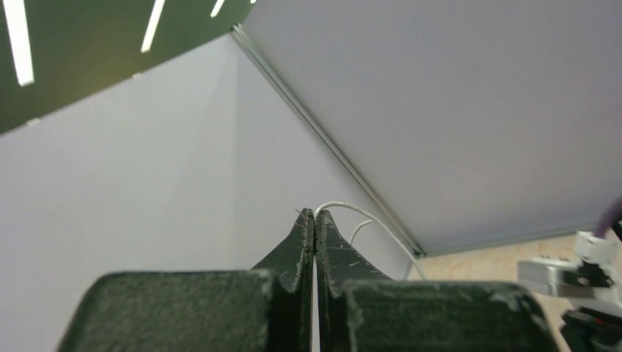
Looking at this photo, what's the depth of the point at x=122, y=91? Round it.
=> Maybe 71 centimeters.
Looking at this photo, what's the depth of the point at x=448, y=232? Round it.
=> Maybe 102 centimeters.
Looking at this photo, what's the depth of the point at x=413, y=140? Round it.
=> Maybe 88 centimeters.
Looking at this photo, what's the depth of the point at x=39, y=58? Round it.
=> Maybe 206 centimeters.
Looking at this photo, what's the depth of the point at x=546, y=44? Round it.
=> Maybe 61 centimeters.
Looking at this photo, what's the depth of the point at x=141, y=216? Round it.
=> Maybe 65 centimeters.
